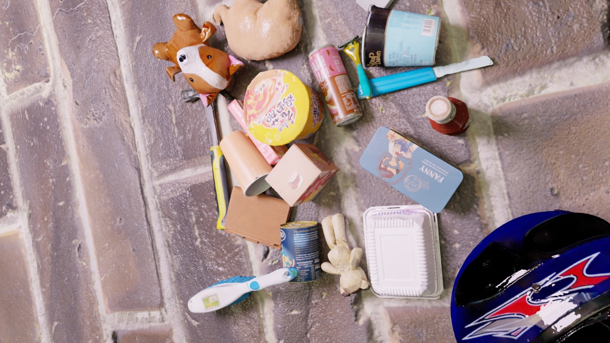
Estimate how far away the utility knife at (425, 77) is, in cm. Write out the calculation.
Edges: (358, 73), (493, 63)
Physical size across the line of sight ≈ 24.0 cm
Size in the image = √((493 − 358)² + (73 − 63)²) = 135 px
Focal length ≈ 440 px
Depth = focal length × physical size ÷ size in the image = 440 × 24.0 ÷ 135 = 78.2 cm
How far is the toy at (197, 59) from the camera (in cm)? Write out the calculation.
Edges: (173, 16), (240, 68)
Physical size across the line of sight ≈ 17.5 cm
Size in the image = √((240 − 173)² + (68 − 16)²) = 85 px
Depth = focal length × physical size ÷ size in the image = 440 × 17.5 ÷ 85 = 90.6 cm
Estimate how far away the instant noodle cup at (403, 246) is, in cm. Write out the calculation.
Edges: (403, 205), (403, 298)
Physical size across the line of sight ≈ 16.8 cm
Size in the image = 298 − 205 = 93 px
Depth = focal length × physical size ÷ size in the image = 440 × 16.8 ÷ 93 = 79.5 cm
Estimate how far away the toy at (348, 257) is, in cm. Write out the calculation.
Edges: (332, 214), (349, 296)
Physical size across the line of sight ≈ 15.8 cm
Size in the image = √((349 − 332)² + (296 − 214)²) = 84 px
Depth = focal length × physical size ÷ size in the image = 440 × 15.8 ÷ 84 = 82.8 cm
